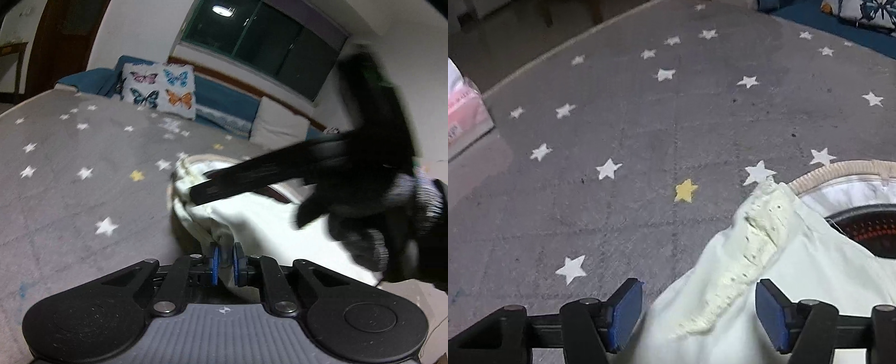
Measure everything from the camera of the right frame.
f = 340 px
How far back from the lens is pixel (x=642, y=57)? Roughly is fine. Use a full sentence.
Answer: The picture puts pixel (x=642, y=57) at a depth of 44 centimeters.
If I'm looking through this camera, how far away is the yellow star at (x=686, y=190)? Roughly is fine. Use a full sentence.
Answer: The distance between the lens and the yellow star at (x=686, y=190) is 27 centimeters.
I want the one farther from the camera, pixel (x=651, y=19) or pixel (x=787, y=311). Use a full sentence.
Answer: As for pixel (x=651, y=19) and pixel (x=787, y=311), the farther away is pixel (x=651, y=19).
